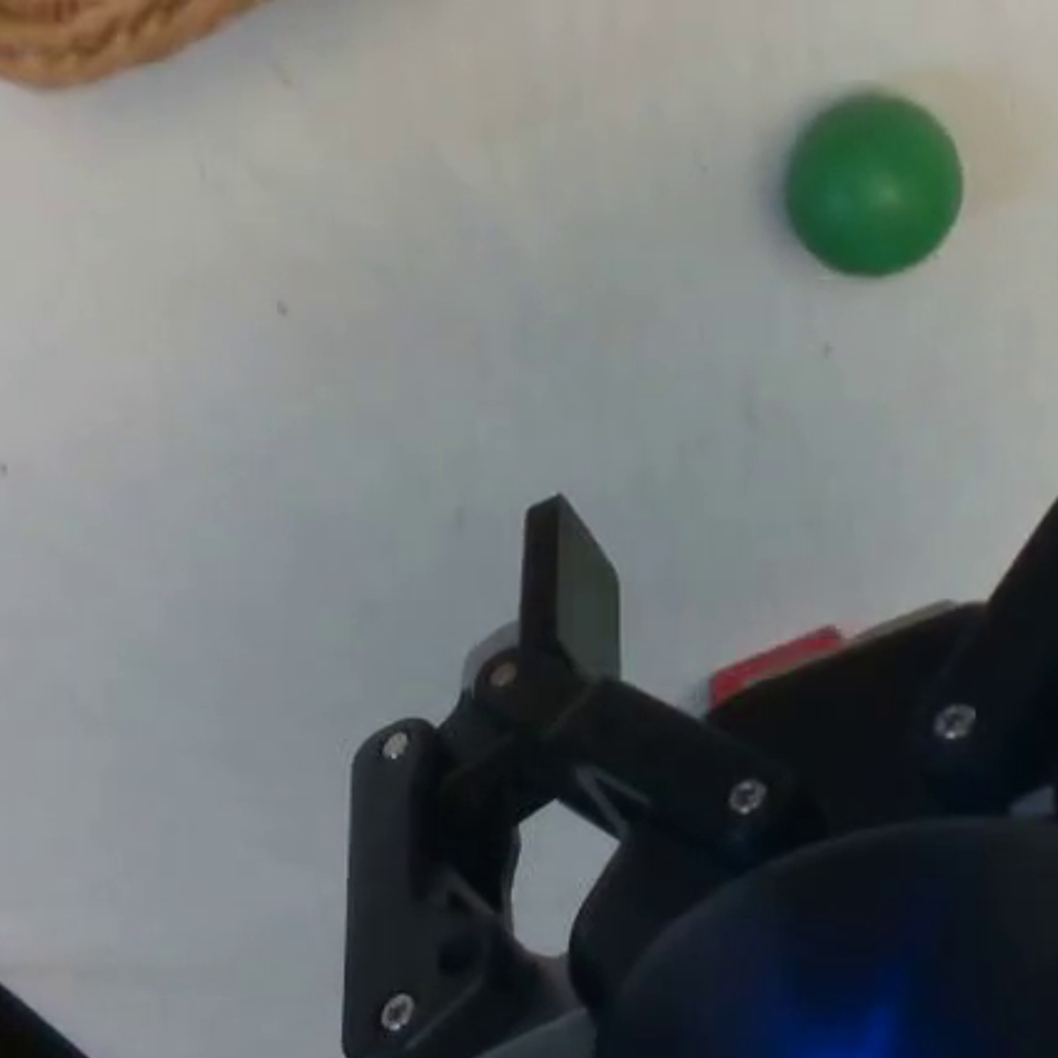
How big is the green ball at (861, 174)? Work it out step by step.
Real size ≈ 4.4 cm
Endpoints: (807, 120), (936, 249)
Size in pixels = √((936 − 807)² + (249 − 120)²) = 182 px
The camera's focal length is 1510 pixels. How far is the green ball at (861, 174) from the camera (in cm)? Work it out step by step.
Depth = focal length × real size / size in pixels = 1510 × 4.4 / 182 = 36.5 cm
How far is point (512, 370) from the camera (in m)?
0.442
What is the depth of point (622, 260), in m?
0.418
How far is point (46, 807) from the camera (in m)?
0.584
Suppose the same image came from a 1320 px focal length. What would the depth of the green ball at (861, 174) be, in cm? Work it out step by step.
Depth = focal length × real size / size in pixels = 1320 × 4.4 / 182 = 31.9 cm
